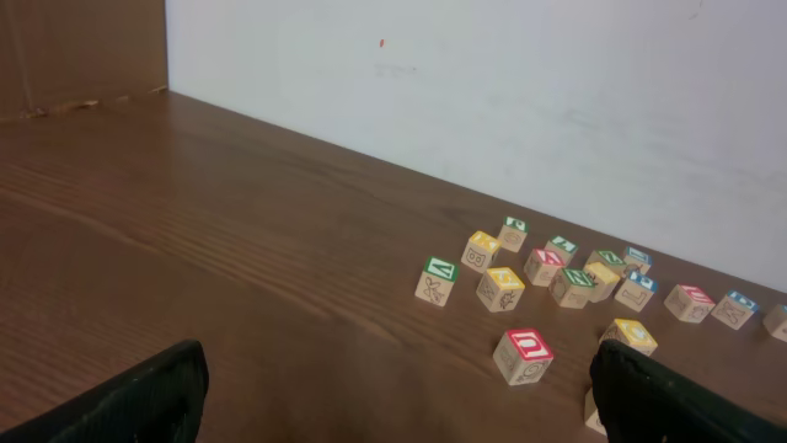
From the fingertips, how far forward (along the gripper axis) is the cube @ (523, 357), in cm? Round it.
15 centimeters

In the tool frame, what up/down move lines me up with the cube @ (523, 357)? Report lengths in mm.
down 150 millimeters

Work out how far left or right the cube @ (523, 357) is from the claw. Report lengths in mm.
right 95 millimeters

